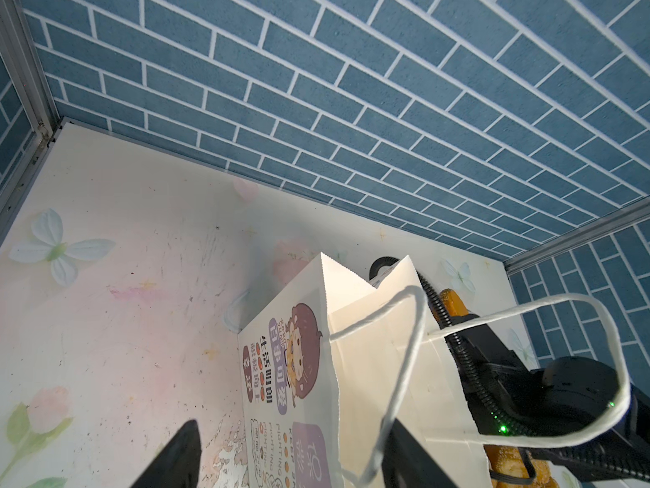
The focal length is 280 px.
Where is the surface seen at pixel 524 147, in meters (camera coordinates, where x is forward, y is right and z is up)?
(0.618, 0.383, 0.172)

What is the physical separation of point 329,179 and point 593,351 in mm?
794

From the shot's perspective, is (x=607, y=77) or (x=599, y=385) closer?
(x=599, y=385)

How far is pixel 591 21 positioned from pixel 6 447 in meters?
0.871

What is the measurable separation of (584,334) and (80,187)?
1.190 meters

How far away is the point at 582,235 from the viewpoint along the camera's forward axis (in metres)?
0.868

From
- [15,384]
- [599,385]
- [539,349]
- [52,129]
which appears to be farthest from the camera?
[539,349]

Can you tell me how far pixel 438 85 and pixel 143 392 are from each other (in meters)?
0.617

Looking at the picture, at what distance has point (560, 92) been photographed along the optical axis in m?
0.529

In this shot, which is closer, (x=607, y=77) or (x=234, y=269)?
(x=234, y=269)

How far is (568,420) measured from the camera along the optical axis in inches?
9.24

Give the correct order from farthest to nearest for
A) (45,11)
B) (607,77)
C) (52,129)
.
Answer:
(607,77) → (52,129) → (45,11)

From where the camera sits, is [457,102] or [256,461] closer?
[256,461]

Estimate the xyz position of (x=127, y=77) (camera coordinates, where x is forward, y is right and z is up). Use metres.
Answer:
(0.440, -0.324, 0.251)

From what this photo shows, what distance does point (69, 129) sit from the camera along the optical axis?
0.453m

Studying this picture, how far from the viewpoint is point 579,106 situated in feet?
1.817

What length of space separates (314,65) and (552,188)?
2.023 ft

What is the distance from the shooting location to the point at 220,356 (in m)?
0.401

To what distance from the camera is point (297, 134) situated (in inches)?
21.62

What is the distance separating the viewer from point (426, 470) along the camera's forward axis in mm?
69

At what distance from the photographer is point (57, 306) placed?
327 millimetres

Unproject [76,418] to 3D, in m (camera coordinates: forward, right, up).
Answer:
(0.287, -0.299, -0.195)

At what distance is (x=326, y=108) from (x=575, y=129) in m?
0.459
